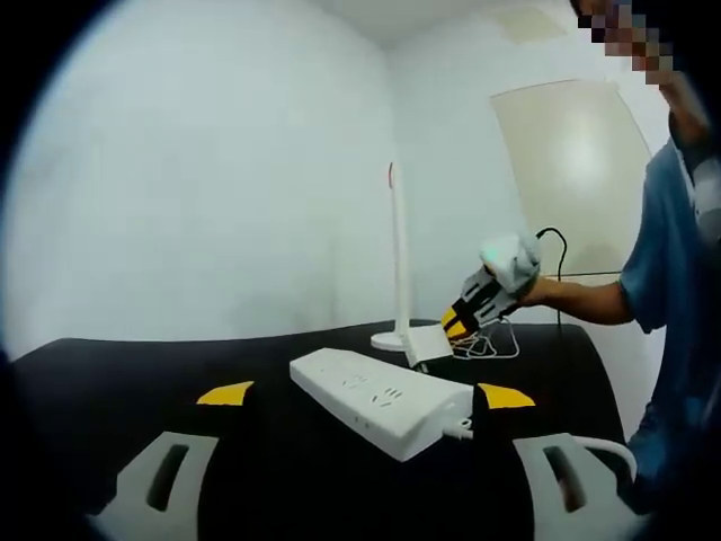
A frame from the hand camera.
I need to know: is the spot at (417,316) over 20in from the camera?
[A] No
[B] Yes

B

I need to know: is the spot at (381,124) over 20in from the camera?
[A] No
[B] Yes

B

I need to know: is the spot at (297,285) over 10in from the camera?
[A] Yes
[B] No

A

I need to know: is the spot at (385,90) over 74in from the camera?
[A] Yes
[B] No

B

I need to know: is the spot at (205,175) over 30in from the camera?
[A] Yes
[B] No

B

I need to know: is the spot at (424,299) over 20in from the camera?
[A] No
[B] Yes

B

